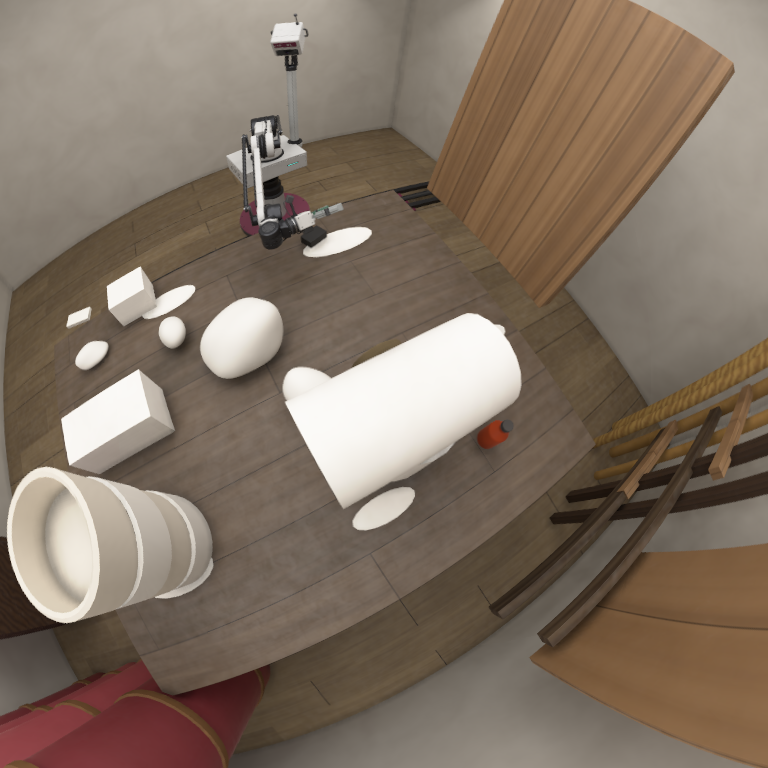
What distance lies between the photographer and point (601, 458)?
1837mm

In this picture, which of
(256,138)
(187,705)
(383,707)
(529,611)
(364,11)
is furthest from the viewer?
(364,11)

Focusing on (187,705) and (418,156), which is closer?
(187,705)

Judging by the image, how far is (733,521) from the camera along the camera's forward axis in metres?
0.779

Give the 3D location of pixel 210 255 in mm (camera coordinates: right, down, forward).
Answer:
(-698, -517, 1182)

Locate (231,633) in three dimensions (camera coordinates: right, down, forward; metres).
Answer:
(-0.431, 0.705, 0.713)

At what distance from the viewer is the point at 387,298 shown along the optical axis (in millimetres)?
1178

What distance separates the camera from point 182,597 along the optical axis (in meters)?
0.730

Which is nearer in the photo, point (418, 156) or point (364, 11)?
point (364, 11)

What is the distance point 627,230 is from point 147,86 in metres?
3.561

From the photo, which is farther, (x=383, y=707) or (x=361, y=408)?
(x=383, y=707)

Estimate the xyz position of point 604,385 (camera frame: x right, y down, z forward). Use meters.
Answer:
(1.547, 0.011, 2.046)

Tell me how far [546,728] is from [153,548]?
1.230 m

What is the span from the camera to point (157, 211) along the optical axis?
2252 millimetres

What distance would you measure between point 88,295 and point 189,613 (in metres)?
2.485

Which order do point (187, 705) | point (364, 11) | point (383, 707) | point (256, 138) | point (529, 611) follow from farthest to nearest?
1. point (364, 11)
2. point (529, 611)
3. point (383, 707)
4. point (256, 138)
5. point (187, 705)

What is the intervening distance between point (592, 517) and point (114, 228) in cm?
395.0

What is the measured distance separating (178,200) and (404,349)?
2.926 metres

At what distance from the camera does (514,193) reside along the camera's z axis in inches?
42.96

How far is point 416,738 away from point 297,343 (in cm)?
161.1

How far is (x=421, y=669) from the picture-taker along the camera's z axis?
4.254 feet

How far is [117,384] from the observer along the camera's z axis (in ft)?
2.578

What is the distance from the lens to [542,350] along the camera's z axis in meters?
2.083
